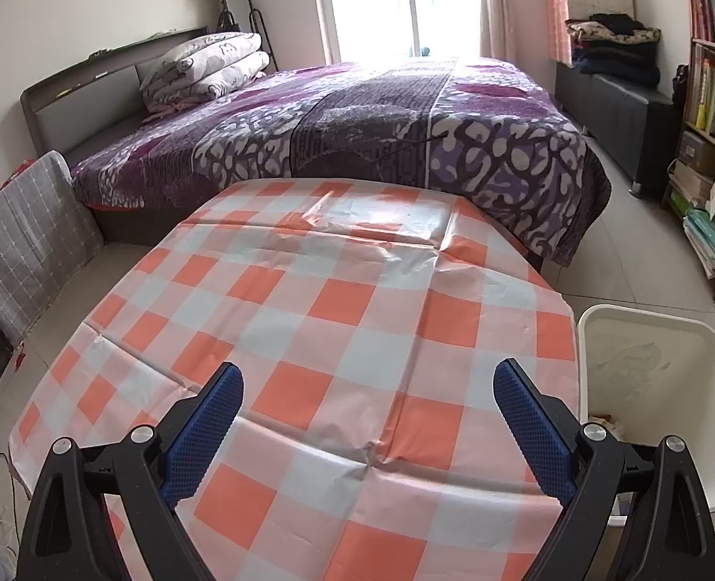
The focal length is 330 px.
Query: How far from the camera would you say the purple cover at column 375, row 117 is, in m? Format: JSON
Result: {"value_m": 0.523}
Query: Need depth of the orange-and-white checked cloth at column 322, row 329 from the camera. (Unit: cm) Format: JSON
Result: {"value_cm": 31.3}
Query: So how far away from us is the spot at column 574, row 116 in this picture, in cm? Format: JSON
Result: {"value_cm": 141.6}
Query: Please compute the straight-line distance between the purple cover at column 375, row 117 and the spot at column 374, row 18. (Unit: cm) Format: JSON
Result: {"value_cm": 225.9}
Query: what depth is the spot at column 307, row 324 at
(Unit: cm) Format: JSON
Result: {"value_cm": 32.1}
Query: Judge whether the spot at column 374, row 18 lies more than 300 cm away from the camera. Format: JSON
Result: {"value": false}
